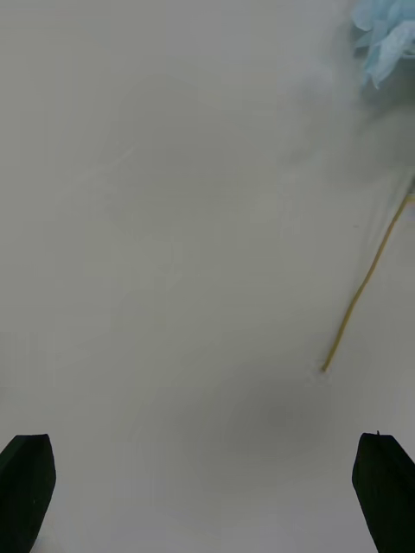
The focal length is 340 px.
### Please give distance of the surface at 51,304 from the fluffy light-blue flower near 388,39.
0.266 metres

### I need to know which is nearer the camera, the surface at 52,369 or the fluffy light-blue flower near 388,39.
the fluffy light-blue flower near 388,39

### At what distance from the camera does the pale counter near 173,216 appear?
0.242 metres

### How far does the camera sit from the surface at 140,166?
0.237 metres

